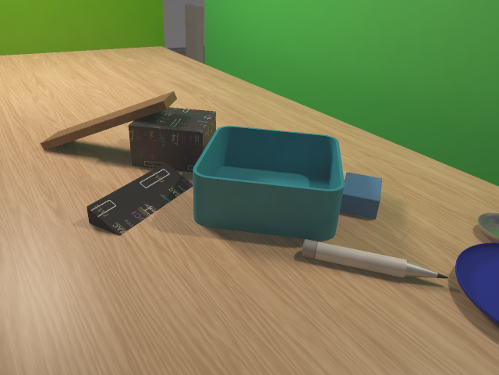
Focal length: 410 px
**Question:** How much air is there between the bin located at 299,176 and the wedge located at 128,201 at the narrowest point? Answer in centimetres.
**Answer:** 2cm.

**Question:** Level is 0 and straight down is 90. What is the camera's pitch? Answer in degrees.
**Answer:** 28°.

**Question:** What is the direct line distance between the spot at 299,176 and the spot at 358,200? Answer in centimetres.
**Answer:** 11cm.

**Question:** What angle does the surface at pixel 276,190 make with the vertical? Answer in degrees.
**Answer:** 0°.

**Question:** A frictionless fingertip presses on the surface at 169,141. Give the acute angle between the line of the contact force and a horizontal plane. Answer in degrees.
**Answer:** 0°.

